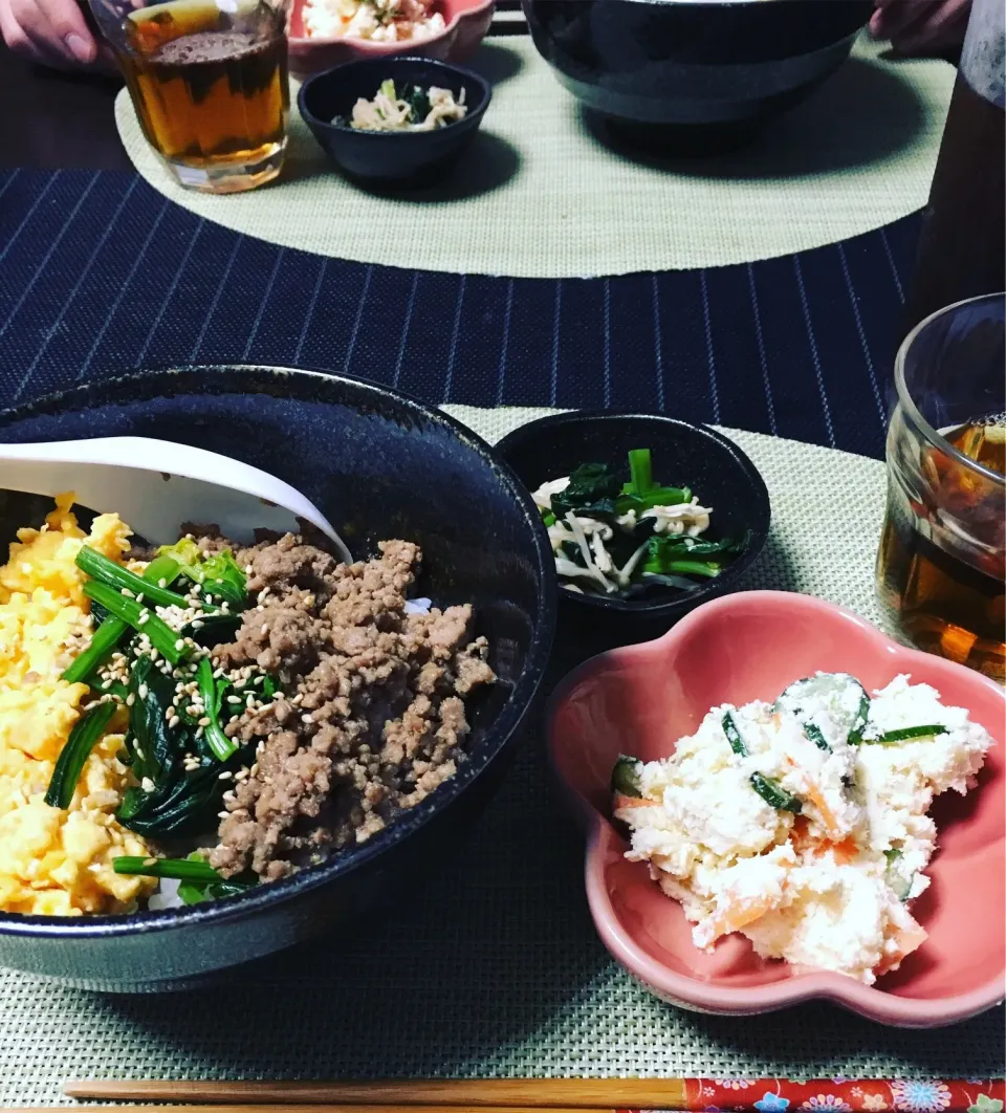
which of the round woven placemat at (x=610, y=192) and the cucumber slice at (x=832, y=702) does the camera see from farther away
round woven placemat
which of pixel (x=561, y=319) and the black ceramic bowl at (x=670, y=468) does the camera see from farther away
pixel (x=561, y=319)
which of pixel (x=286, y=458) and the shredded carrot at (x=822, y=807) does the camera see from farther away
pixel (x=286, y=458)
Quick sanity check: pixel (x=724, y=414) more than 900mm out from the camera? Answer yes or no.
no
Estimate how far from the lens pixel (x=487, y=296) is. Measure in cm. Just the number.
77.9
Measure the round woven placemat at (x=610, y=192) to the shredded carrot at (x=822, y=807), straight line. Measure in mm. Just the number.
500
